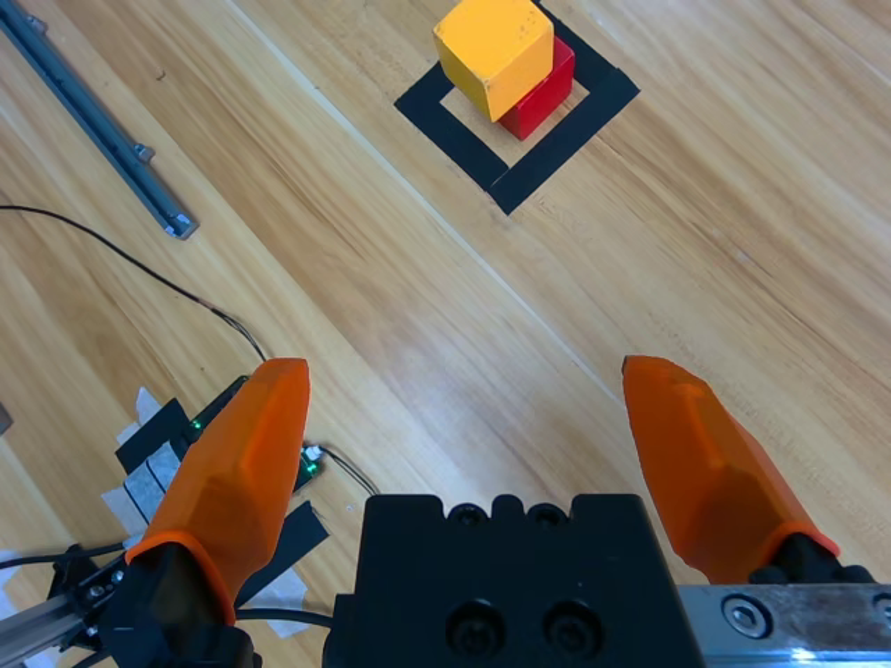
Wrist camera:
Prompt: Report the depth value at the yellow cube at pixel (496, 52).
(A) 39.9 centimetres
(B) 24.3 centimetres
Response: B

